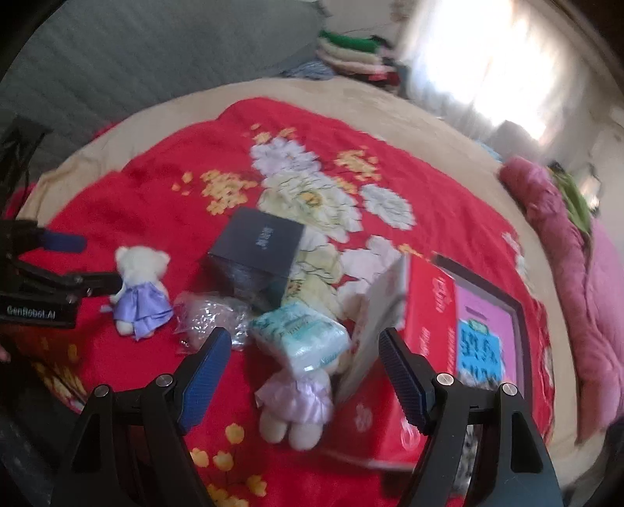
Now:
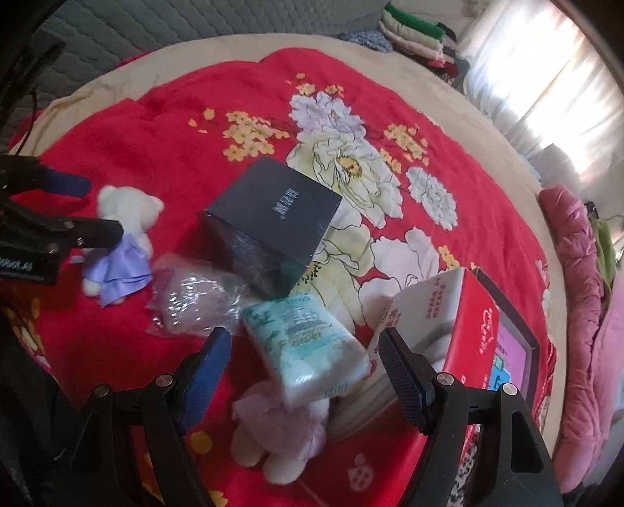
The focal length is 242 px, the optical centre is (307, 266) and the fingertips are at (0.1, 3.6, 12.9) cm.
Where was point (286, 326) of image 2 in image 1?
[282, 323]
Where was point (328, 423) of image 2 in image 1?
[333, 396]
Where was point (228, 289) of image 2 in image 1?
[234, 309]
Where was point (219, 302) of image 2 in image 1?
[230, 320]
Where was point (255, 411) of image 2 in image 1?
[272, 393]
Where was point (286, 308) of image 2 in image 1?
[281, 313]
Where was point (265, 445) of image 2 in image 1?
[286, 417]
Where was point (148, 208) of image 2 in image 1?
[158, 261]
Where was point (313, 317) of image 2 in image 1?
[301, 314]
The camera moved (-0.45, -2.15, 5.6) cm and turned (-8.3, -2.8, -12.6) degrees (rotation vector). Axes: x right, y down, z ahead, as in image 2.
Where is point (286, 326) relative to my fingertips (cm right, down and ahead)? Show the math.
Same point in image 1: (282, 323)
Lens distortion: small
Corrected for the turn = (282, 323) rotated by (8.3, 2.8, 12.6) degrees = (287, 282)
Shift in y = 282 - 326 = -44 px
Pixels from centre = 282 - 266 = 16 px
Depth = (focal length * move down - pixels from centre * move ahead) / shift = (242 * (-2.15) - 16 * 5.6) / (-44) = (-520.3 - 89.6) / (-44) = -609.9 / (-44) = 13.9 cm
Right of the camera = (x - centre x) * depth / focal length = (286 - 307) * 13.9 / 242 = -1.2 cm
Down from the camera = (y - centre y) * depth / focal length = (326 - 266) * 13.9 / 242 = 3.4 cm
From the fingertips = (right, down, depth) - fingertips = (-1.2, 3.4, 13.9) - (0.1, 3.6, 12.9) = (-1.3, -0.2, 1.0) cm
Would the fingertips close on that exact spot? maybe
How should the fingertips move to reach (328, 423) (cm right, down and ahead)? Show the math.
Same point in image 1: (333, 396)
Lens distortion: too large to triangulate
Depth by eye ≈ 14.1 cm
Right of the camera ≈ 1.5 cm
Down from the camera ≈ 10.8 cm
From the fingertips = (right, down, depth) - fingertips = (1.5, 10.8, 14.1) - (0.1, 3.6, 12.9) = (1.4, 7.2, 1.2) cm
Would the fingertips close on that exact spot? no
